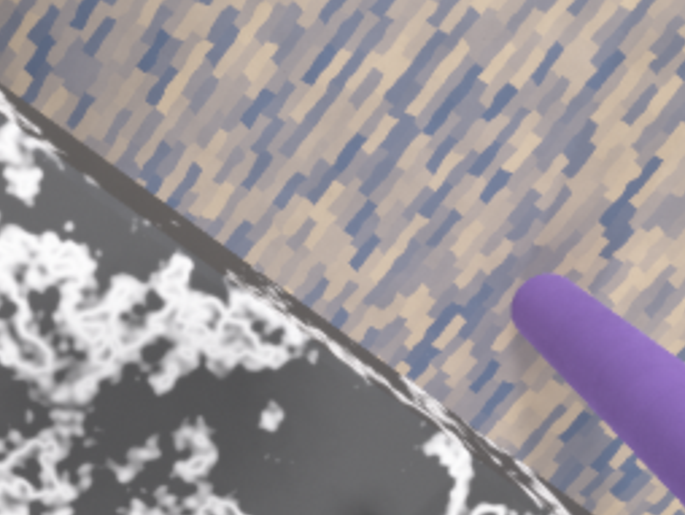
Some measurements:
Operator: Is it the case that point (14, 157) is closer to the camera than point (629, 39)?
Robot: Yes.
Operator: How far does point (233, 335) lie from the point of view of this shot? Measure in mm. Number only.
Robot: 177
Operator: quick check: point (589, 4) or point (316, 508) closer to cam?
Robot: point (316, 508)
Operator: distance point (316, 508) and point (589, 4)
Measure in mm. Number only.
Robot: 953
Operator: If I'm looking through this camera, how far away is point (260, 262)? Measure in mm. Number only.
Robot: 1059
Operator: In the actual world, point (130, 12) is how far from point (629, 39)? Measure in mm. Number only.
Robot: 586
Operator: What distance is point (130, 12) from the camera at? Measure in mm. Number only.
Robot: 976
